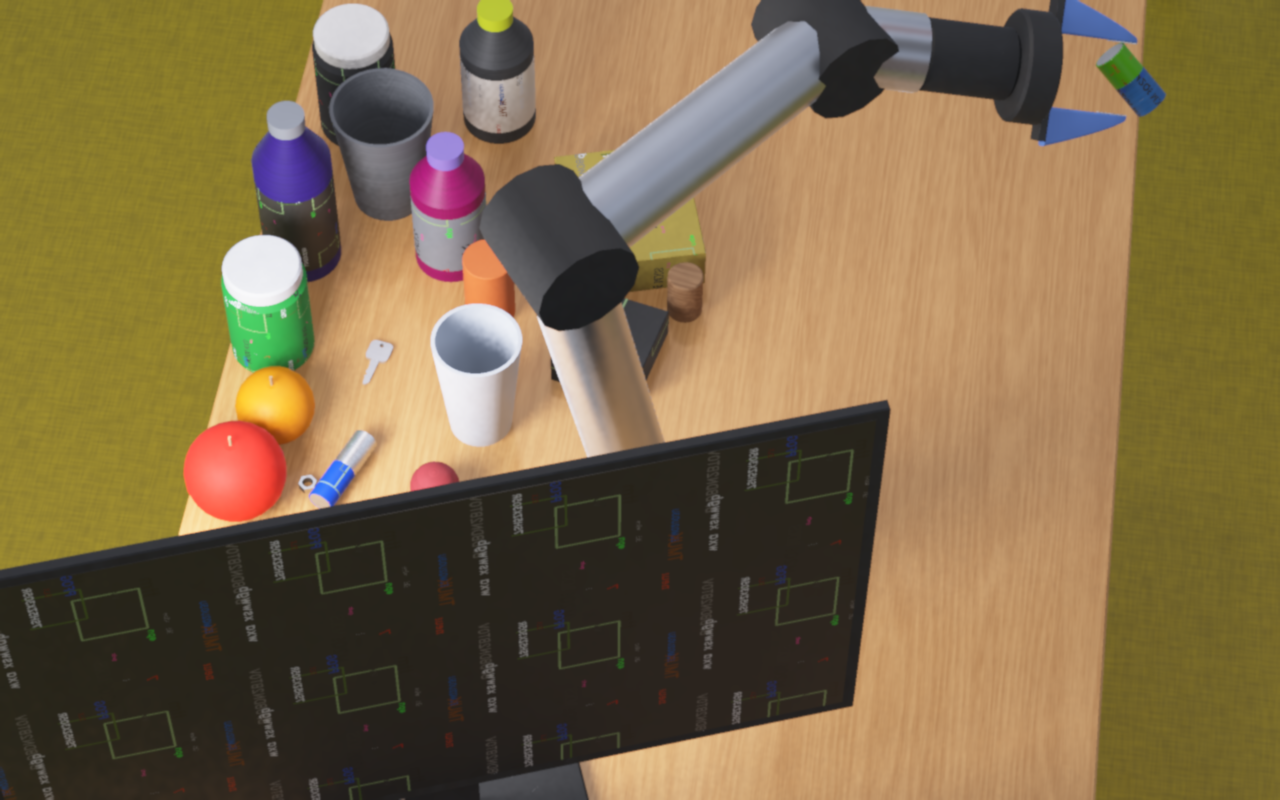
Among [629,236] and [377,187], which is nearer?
[629,236]

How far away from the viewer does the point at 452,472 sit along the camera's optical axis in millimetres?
2467

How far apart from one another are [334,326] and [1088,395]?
2.050 feet

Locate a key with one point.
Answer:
[376,357]

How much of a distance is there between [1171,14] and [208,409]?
128.5cm

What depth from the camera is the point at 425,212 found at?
100.42 inches

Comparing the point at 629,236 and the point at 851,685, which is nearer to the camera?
the point at 629,236

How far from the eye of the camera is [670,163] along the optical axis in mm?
2082

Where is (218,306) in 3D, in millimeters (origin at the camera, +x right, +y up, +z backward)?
(-482, 107, -3566)

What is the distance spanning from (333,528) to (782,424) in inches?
11.34

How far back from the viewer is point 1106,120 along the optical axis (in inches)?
89.39

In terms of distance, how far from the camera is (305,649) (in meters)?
2.034

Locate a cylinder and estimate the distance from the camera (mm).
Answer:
(685, 292), 2560 mm

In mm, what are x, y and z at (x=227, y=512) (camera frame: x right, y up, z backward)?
(-322, -88, -2437)

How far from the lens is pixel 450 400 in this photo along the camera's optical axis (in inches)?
97.42

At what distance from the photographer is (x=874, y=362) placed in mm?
2573

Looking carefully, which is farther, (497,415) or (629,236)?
(497,415)

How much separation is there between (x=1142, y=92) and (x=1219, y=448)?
1.262m

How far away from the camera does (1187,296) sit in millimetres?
3585
